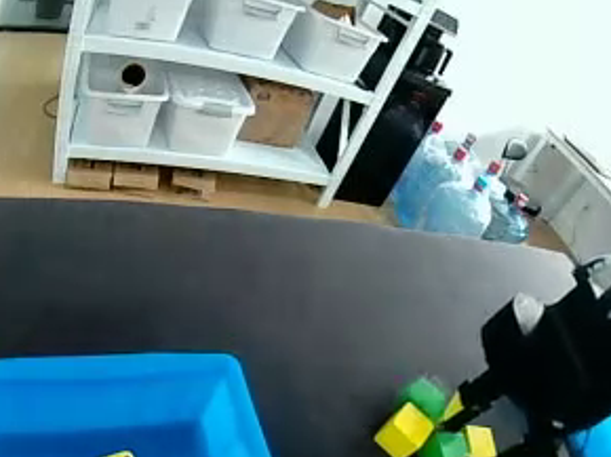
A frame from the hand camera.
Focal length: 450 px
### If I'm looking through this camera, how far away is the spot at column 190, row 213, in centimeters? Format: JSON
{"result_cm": 43.6}

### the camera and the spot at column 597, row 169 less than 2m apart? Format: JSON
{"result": false}

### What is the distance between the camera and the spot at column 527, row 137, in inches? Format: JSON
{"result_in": 113.2}

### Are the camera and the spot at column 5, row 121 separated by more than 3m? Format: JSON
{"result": false}

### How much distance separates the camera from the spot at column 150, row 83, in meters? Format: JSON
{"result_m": 1.408}

